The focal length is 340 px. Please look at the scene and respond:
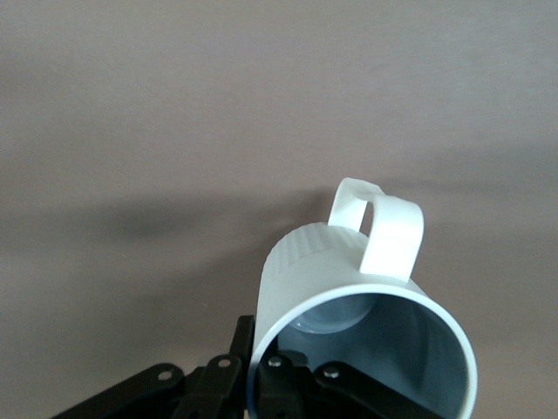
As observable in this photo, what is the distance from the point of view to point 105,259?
236 millimetres

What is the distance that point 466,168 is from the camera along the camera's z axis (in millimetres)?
207

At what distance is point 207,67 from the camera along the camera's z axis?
0.21m

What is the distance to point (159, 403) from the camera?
103mm

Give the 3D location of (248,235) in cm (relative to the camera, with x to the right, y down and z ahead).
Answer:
(-2.1, 1.6, 22.5)

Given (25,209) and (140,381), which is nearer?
(140,381)

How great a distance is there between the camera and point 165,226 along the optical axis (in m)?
0.23

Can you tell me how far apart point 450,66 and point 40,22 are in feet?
0.83

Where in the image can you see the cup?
[349,298]

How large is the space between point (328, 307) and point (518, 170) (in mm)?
143

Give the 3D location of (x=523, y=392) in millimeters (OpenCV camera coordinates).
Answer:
(167, 125, 231)

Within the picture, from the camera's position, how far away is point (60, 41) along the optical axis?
21.1 cm

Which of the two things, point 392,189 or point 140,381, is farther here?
point 392,189

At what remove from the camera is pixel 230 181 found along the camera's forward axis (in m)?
0.22

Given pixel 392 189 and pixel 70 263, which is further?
pixel 70 263

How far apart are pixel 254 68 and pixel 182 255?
0.13 meters

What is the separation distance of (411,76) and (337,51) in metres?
0.05

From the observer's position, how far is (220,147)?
0.22m
